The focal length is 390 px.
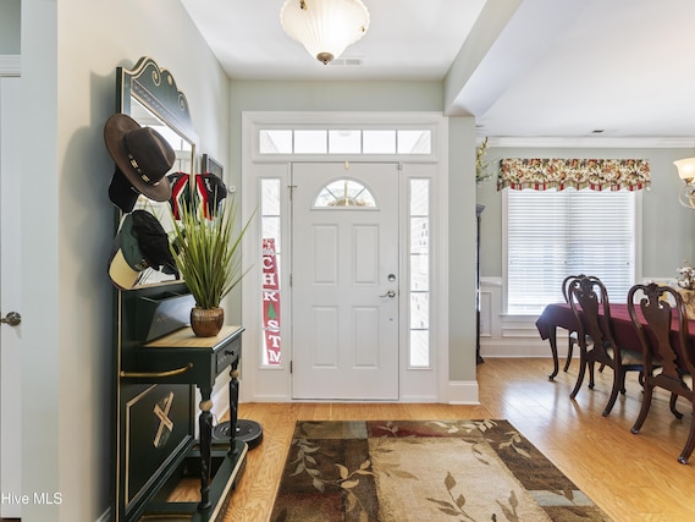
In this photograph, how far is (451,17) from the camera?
8.18 ft

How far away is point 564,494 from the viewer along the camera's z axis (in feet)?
6.73

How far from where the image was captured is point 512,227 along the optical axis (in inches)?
194

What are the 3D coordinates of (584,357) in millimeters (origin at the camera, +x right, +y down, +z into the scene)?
(2141, 873, 3520)

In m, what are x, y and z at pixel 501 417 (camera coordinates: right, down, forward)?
(1.21, 1.23, 3.07)

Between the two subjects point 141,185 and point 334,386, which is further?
point 334,386

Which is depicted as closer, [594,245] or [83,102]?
[83,102]

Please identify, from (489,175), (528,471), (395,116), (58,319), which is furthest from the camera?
(489,175)

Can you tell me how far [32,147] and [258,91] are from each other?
235 centimetres

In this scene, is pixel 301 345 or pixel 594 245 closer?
pixel 301 345

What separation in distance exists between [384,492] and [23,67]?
240 cm

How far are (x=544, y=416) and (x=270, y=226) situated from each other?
8.93 ft

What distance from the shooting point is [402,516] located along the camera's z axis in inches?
73.4

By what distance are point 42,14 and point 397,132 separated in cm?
258

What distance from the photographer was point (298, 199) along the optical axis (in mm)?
3335

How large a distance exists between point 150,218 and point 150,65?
0.75m

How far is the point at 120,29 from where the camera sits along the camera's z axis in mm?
1681

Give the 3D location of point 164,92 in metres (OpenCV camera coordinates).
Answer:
(-0.92, -0.85, 1.94)

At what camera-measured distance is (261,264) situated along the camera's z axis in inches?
132

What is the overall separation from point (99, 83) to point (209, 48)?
1573 mm

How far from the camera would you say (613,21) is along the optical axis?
251 cm

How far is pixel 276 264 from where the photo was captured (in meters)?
3.37

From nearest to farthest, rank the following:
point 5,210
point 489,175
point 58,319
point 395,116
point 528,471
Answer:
point 58,319
point 5,210
point 528,471
point 395,116
point 489,175
